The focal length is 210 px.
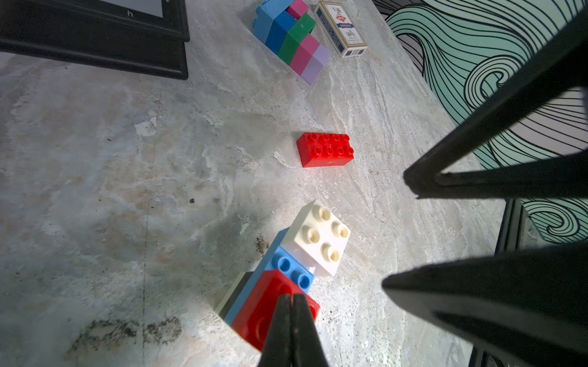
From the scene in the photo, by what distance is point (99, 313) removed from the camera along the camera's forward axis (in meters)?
0.125

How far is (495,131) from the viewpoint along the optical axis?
0.077 meters

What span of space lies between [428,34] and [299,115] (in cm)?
48.3

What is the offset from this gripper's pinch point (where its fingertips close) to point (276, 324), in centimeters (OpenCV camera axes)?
(-0.5, -0.4, -2.1)

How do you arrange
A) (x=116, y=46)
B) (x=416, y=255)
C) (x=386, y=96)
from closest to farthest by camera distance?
(x=116, y=46) < (x=416, y=255) < (x=386, y=96)

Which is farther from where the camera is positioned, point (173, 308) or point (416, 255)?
point (416, 255)

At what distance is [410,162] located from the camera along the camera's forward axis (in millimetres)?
326

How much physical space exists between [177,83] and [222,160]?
0.270 feet

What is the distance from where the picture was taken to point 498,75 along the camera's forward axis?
1.454ft

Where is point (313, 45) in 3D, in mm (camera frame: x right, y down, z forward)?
(29, -168, 261)

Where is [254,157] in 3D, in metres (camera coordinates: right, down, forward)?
(-0.035, -0.027, 0.206)

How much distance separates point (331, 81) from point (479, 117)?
10.12 inches

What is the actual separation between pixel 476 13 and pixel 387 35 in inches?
7.51

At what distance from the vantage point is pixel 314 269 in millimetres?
129

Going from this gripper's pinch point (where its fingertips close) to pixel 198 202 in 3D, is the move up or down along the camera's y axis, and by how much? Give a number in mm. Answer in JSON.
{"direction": "up", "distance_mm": 39}

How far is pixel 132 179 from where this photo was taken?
0.506ft

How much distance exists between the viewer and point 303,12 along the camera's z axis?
26.7 centimetres

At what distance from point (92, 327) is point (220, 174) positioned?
12.2 centimetres

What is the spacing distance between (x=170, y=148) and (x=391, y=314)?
10.50 inches

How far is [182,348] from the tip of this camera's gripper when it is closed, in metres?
0.097

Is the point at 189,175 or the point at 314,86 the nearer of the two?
the point at 189,175

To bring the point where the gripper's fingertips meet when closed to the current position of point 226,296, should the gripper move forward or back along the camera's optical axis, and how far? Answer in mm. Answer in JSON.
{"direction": "forward", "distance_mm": 56}

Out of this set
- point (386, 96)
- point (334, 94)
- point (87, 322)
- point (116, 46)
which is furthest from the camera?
point (386, 96)

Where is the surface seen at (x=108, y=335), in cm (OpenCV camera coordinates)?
(-11.0, 8.4, 12.4)

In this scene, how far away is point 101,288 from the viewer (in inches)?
5.09

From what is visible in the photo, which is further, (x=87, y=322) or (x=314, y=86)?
(x=314, y=86)

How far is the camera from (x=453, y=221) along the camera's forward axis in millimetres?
330
